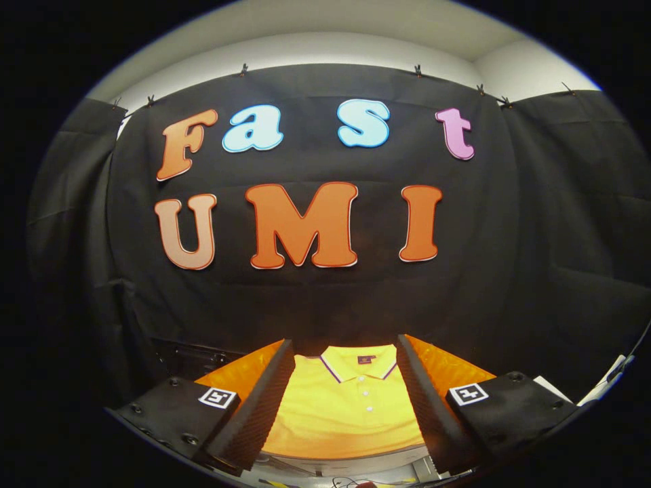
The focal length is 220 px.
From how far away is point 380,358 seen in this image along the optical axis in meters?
0.379

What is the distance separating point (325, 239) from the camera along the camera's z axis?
72.8cm

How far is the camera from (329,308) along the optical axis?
769mm

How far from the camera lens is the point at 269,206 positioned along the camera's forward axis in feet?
2.315

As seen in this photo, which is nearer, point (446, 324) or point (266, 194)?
point (266, 194)

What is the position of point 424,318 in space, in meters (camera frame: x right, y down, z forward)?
(0.404, 0.351, 0.802)

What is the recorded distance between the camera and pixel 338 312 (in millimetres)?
773

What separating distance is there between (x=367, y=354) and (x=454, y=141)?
96.7 centimetres

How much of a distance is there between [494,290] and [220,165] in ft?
4.317

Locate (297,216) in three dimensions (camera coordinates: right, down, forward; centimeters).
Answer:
(-9.2, -10.2, 71.3)

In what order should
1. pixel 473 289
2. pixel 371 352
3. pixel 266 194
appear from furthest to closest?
1. pixel 473 289
2. pixel 266 194
3. pixel 371 352

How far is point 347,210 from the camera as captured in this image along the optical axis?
720mm

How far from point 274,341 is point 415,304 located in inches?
22.98

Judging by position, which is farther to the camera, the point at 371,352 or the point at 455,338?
the point at 455,338

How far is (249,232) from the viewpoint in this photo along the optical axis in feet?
2.345

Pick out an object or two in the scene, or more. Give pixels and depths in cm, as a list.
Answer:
- yellow polo shirt [347,407]: 26.5 cm
- black cloth wall [517,271]: 79.7 cm

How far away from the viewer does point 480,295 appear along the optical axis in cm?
81.0

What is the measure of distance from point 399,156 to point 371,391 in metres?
0.814
